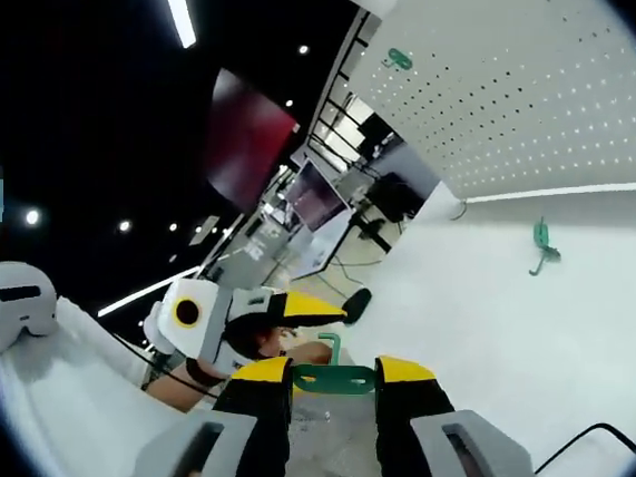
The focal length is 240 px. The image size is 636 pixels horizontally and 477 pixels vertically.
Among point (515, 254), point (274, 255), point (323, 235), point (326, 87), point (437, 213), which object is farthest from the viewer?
point (274, 255)

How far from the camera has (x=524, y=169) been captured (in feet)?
0.851

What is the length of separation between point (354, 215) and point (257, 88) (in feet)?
1.713

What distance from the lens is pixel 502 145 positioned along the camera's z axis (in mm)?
264

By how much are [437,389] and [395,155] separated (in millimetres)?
2524

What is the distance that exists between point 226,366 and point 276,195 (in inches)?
240.56

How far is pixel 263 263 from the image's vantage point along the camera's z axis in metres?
5.811

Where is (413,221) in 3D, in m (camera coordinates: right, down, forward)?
(0.275, -0.052, 0.639)

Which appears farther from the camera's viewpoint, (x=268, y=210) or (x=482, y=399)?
(x=268, y=210)

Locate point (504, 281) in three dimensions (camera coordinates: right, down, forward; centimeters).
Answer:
(25.4, 5.6, 24.5)

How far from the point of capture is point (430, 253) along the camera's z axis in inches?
18.01

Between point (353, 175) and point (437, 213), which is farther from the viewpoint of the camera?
point (353, 175)

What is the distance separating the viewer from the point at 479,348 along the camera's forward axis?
213mm

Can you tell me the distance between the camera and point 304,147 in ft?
20.789

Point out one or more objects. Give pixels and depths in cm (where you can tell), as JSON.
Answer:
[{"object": "pegboard", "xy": [530, 74]}, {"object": "green hook", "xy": [332, 379], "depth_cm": 10.7}, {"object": "black cable", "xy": [600, 426]}, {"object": "table", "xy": [475, 307], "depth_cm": 26.5}]

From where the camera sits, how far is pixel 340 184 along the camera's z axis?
16.805 feet

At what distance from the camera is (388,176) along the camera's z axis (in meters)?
2.551

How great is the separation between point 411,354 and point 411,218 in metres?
2.496
